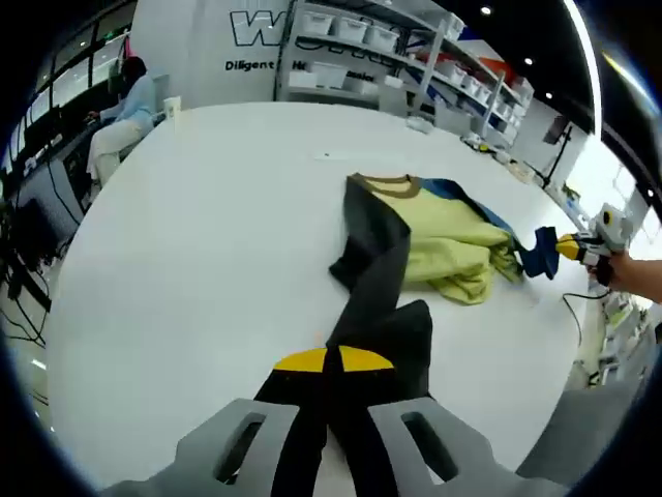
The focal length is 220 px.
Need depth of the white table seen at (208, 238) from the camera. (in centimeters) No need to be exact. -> approx. 22cm
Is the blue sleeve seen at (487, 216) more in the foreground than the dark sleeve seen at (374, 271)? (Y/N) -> N
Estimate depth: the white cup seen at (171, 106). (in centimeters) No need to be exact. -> approx. 47cm
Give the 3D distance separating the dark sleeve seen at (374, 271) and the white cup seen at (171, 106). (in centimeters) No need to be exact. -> approx. 84cm
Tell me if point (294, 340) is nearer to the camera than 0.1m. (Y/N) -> N
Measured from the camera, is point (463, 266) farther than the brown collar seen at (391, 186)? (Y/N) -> N
